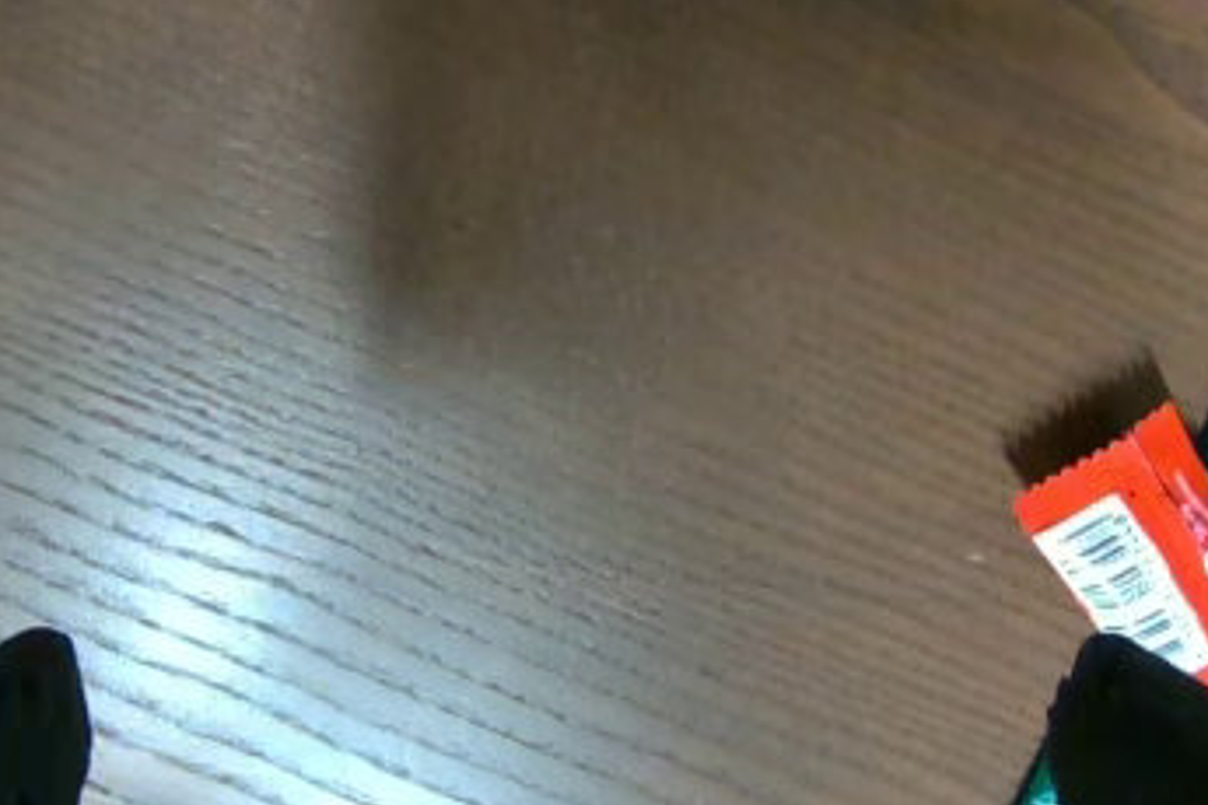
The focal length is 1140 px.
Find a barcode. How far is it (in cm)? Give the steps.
Position in the image: (1101, 554)
Opposite edges: (1092, 621), (1166, 568)
Size in the image = sqrt((1166 - 1092)**2 + (621 - 568)**2) = 91 px
True size ~ 1.5 cm
Distance = focal length * true size / size in the image = 1140 * 1.5 / 91 = 18.8 cm
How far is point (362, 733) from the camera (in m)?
0.203
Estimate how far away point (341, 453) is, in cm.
19.8
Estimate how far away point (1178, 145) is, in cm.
20.1
